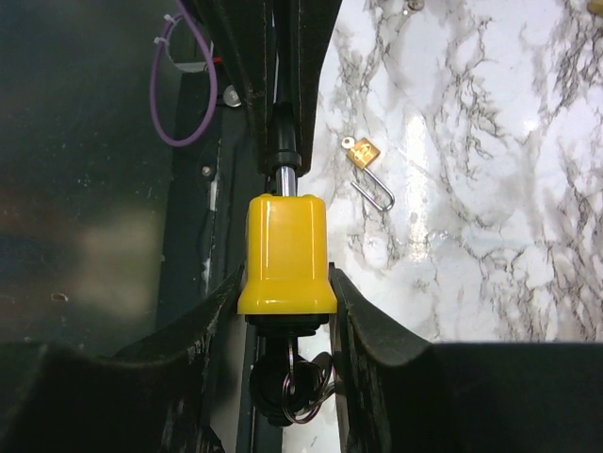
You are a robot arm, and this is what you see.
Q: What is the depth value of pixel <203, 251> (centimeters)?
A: 44.0 cm
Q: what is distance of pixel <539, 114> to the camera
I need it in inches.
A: 15.9 in
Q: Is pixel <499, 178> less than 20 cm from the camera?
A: Nope
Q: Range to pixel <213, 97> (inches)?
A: 18.0 in
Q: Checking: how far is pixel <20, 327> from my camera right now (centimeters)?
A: 46.3 cm
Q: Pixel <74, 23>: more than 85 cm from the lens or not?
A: Nope
